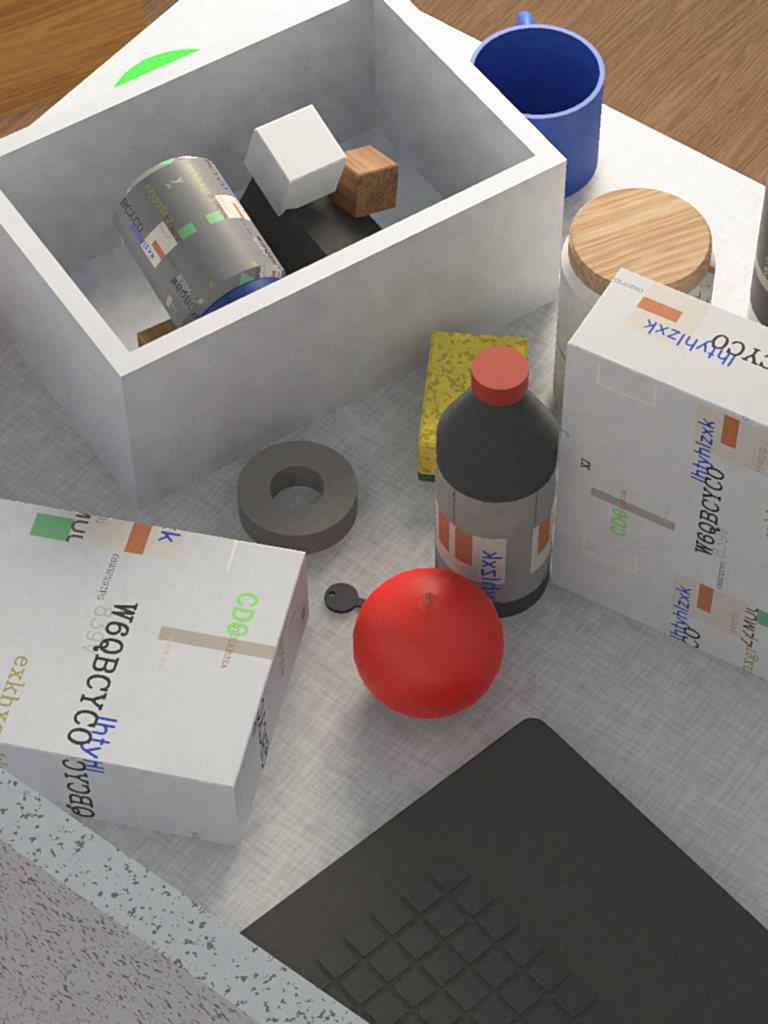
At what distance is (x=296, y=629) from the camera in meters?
1.45

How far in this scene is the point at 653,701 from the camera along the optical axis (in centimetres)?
144.9

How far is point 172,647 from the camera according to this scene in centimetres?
140.1

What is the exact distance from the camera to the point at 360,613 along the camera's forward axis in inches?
55.91

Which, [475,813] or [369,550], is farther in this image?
[369,550]

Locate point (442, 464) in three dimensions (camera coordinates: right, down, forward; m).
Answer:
(0.031, -0.025, 1.403)

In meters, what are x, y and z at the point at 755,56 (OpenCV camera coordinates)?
(0.426, -0.522, 3.013)

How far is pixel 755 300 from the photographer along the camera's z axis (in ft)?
5.12

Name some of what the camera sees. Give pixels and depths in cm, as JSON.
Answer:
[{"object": "bottle", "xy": [497, 483], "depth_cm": 138.6}, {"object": "block", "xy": [366, 182], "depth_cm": 158.4}]

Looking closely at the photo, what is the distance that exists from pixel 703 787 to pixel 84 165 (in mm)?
532

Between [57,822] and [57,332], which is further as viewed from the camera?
[57,332]

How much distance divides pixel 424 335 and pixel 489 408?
21.6 centimetres

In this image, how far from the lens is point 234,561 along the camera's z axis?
1435 mm

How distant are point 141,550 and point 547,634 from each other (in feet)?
0.76

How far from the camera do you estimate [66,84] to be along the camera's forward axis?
116.83 inches

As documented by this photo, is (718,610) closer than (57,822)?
No

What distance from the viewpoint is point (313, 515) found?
1506 millimetres

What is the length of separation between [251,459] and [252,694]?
0.20m
